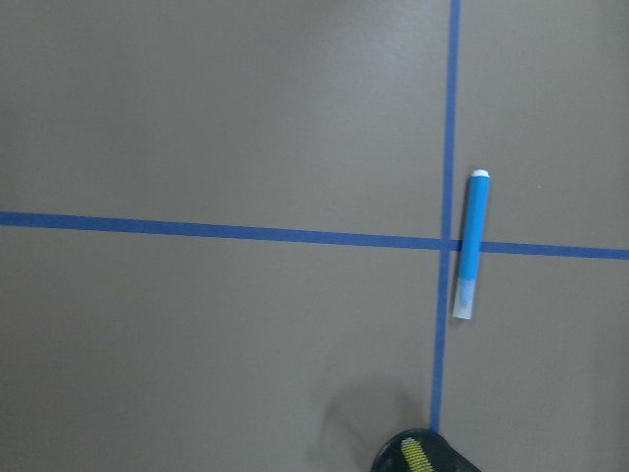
- is pixel (461,201) closer than 700 millimeters to the camera
True or false?
- True
- From the camera, how far is pixel (156,54)? Tell me briefly.
- The camera is separated from pixel (156,54) by 350 millimeters.
- Tell me the distance from the viewpoint to pixel (62,180). Tell me briefly.
- From the viewpoint of this photo, pixel (62,180) is 332 millimeters away.
- What is the distance between the camera and pixel (149,327)? Tell me briefly.
- Along the camera's viewing axis, pixel (149,327) is 345 millimeters out.
